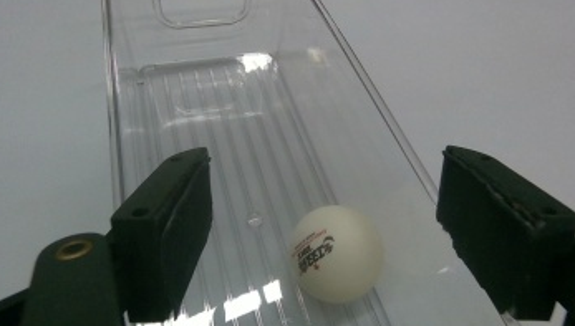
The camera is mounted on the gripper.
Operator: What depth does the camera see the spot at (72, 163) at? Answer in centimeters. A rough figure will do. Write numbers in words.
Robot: nineteen centimetres
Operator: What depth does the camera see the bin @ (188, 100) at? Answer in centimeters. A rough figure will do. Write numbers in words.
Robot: twenty-two centimetres
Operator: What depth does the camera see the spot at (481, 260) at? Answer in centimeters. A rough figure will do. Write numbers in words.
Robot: eight centimetres
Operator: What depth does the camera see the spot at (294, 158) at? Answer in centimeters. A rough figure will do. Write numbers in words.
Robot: twenty-one centimetres
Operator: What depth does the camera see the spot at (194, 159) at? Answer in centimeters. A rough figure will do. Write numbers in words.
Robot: nine centimetres
